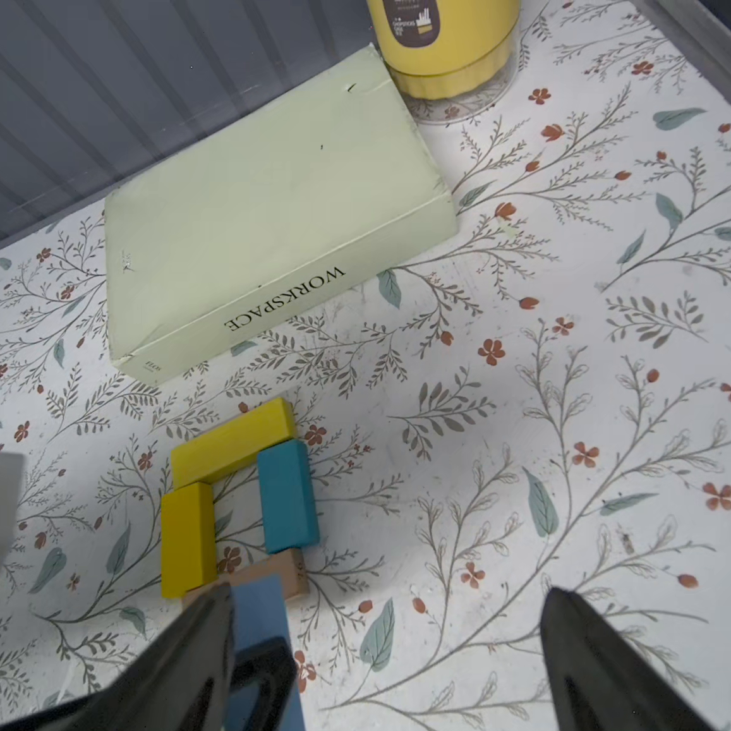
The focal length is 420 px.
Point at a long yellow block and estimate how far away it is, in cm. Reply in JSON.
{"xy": [211, 456], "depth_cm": 29.0}
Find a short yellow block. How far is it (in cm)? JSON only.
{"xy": [186, 512], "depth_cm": 27.9}
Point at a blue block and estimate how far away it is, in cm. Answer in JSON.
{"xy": [287, 496], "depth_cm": 26.3}
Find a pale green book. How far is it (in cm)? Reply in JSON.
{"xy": [299, 201], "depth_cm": 32.0}
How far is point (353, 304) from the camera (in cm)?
32.2
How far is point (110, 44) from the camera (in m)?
0.41
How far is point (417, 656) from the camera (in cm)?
22.5
